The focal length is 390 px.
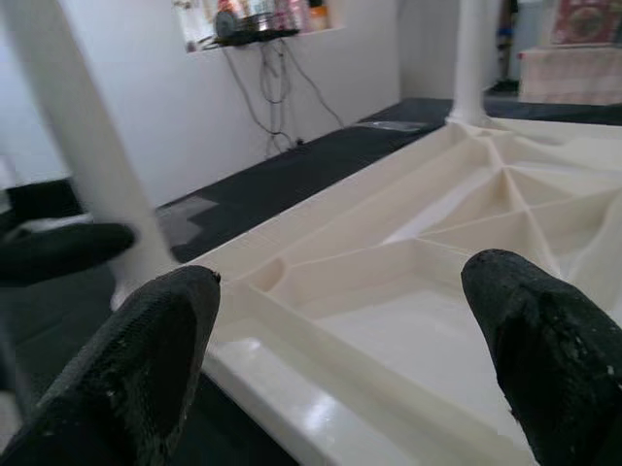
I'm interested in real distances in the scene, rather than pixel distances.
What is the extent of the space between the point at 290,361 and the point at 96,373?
0.489ft

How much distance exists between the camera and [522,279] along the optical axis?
3.09 inches

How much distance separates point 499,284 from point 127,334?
0.240 feet

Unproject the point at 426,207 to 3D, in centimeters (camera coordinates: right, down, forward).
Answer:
(10.1, -1.8, 33.5)

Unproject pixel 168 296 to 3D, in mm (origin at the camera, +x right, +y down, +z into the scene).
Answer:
(-26, 13, 74)

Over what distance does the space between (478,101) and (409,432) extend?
1.437 feet

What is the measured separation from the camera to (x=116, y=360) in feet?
0.203

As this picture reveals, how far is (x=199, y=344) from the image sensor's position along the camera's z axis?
0.275 feet

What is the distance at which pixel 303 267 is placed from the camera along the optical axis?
0.248 meters

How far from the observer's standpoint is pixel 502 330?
0.079m

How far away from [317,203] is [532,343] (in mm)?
257

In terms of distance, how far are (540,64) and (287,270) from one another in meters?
1.170

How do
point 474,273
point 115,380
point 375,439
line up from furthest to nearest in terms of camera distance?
point 375,439
point 474,273
point 115,380

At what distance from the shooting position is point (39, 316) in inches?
12.97

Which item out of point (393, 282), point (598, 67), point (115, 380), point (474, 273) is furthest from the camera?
point (598, 67)

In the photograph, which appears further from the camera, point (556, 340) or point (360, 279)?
point (360, 279)

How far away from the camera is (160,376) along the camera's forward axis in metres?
0.071

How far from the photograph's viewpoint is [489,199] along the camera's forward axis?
12.50 inches

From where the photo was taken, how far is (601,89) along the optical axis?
3.363ft

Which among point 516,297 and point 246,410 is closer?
point 516,297

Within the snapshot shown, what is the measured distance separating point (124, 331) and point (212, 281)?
30 mm

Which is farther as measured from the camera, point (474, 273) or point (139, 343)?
point (474, 273)

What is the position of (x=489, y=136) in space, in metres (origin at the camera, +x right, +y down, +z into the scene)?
(0.190, -0.096, 0.409)
